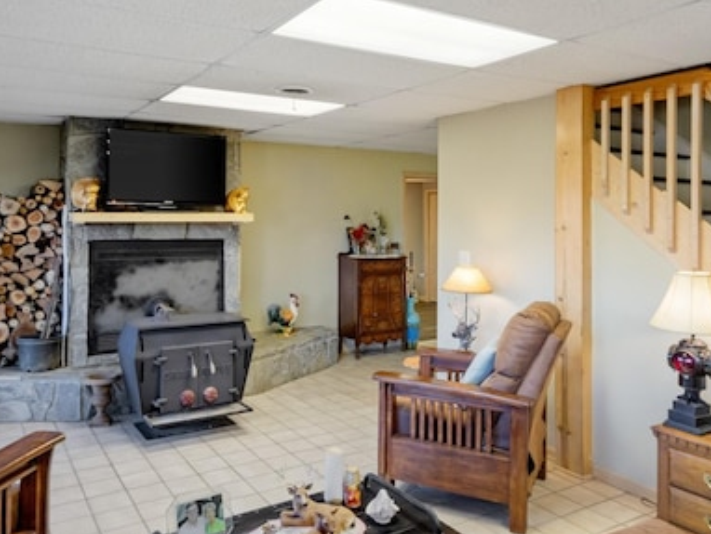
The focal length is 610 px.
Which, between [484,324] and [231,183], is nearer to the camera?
[484,324]

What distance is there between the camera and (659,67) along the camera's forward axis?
3.16 metres

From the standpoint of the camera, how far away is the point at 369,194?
721 centimetres

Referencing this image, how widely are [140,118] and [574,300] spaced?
11.8 ft

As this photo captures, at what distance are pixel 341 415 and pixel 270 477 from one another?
123 cm

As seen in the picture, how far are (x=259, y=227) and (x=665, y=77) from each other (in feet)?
13.8

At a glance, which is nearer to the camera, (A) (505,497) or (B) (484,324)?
(A) (505,497)

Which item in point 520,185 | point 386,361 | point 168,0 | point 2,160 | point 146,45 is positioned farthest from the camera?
point 386,361

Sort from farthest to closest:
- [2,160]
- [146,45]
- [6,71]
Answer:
1. [2,160]
2. [6,71]
3. [146,45]

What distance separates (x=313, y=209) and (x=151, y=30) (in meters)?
4.34

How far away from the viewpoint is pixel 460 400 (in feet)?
10.4

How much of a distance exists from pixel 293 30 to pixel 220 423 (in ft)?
10.3

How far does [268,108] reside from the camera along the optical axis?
446 cm

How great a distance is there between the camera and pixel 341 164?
22.9 ft

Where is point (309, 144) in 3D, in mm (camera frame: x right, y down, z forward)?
(-502, -1356, 6607)

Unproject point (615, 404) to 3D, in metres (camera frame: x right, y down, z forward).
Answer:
(1.52, 0.80, 3.67)

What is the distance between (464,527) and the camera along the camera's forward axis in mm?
3174

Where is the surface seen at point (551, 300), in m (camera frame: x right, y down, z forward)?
(1.25, 0.21, 3.93)

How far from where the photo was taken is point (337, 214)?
6.99m

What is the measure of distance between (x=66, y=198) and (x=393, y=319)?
3621 millimetres

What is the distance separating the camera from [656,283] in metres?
3.43

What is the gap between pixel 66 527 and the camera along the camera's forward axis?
309 centimetres

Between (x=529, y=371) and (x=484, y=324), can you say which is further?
(x=484, y=324)
